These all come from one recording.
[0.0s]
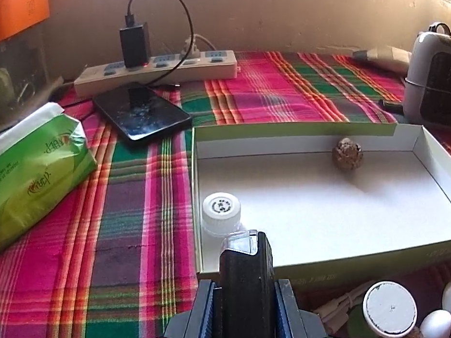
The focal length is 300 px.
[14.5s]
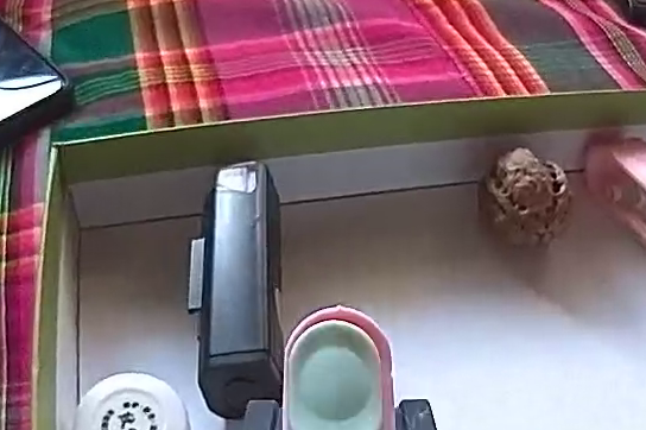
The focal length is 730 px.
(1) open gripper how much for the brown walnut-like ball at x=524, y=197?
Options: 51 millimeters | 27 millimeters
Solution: 27 millimeters
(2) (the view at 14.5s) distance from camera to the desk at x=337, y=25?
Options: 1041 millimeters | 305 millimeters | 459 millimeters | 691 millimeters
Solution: 305 millimeters
